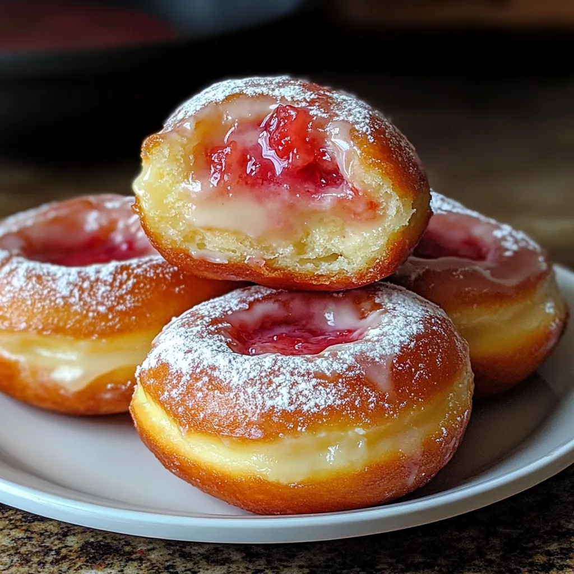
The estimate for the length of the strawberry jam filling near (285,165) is 4.5 centimetres.
